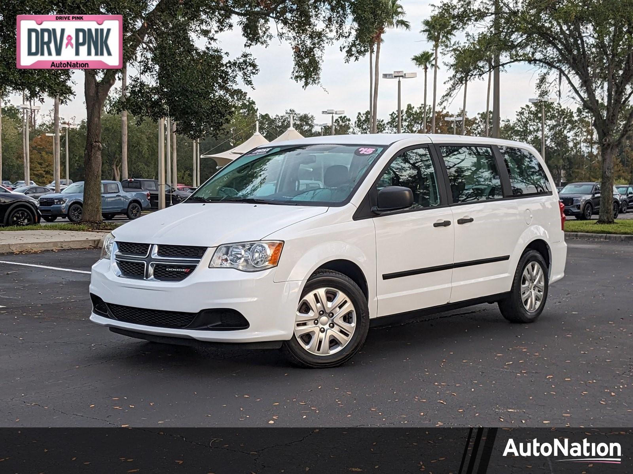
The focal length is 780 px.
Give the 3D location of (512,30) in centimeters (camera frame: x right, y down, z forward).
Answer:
(604, -637, 2412)

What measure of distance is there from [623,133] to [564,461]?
74.1 ft

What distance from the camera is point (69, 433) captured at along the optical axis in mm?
4352

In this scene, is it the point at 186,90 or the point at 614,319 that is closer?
the point at 614,319

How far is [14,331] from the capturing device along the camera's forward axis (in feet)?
24.3

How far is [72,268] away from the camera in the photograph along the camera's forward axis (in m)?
12.9

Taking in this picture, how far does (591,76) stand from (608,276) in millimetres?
14304

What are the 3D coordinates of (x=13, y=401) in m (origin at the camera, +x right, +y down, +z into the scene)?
(-1.94, 1.05, 5.02)

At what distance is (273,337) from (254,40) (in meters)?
19.5

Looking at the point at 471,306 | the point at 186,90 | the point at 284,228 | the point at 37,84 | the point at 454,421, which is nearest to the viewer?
the point at 454,421

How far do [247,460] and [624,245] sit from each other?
16913mm

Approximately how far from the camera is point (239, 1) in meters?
21.6

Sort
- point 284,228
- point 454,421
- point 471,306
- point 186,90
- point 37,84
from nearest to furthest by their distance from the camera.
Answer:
point 454,421, point 284,228, point 471,306, point 37,84, point 186,90

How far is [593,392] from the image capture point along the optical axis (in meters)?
5.31

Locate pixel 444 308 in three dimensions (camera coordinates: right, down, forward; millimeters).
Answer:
(1141, 639, 7016)

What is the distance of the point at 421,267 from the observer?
667 cm

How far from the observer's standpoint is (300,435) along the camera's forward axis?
433 cm

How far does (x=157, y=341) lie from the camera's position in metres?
5.79

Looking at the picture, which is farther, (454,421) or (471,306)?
(471,306)

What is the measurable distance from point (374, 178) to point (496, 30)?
1973 cm

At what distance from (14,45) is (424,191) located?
1284cm

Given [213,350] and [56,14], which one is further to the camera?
[56,14]

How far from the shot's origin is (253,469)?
379 cm
